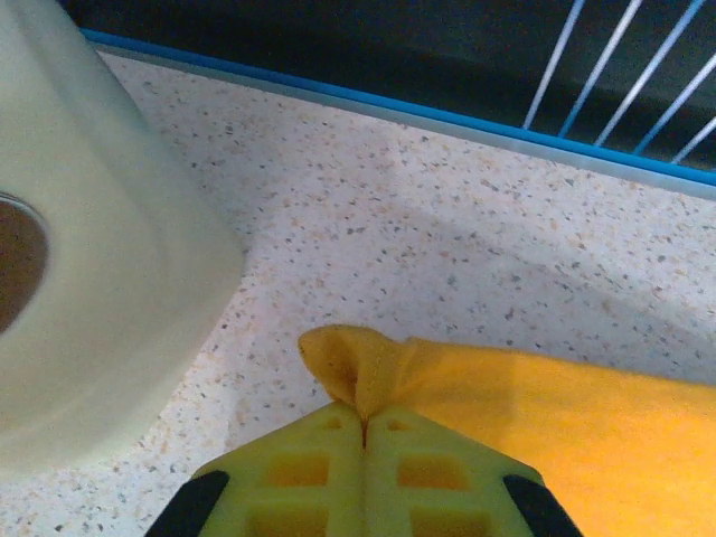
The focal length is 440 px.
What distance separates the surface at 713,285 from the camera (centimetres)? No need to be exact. Around 18 cm.
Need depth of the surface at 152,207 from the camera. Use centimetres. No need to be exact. Around 13 cm.
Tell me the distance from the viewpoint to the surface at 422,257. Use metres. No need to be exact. Around 0.20 m.
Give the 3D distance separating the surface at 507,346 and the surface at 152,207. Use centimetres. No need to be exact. Around 14 cm.
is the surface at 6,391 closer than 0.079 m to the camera No.
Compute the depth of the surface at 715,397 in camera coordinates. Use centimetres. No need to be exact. Around 16 cm.
